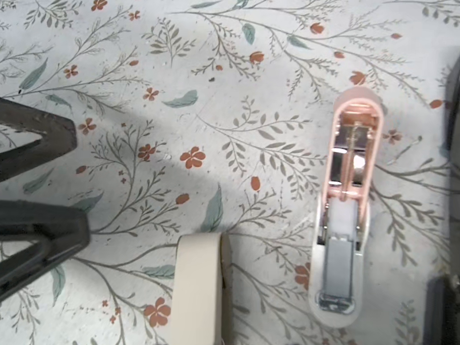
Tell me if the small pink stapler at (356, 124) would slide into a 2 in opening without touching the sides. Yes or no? yes
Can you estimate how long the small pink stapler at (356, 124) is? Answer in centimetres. 11.2 cm
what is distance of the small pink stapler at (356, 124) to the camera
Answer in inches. 6.4 in
